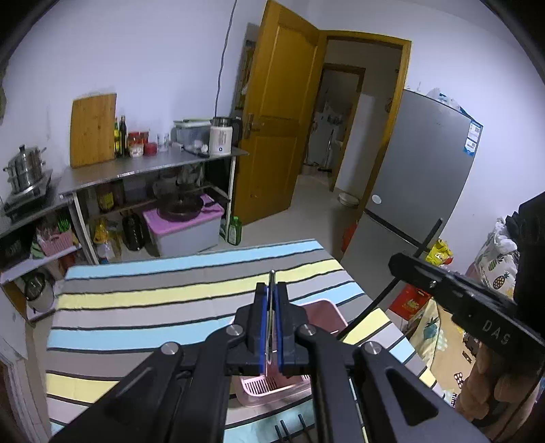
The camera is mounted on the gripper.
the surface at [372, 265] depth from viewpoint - 48in
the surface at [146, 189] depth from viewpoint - 50in
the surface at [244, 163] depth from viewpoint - 60in
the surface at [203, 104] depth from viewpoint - 52in
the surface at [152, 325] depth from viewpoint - 13in
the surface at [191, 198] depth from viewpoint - 53in
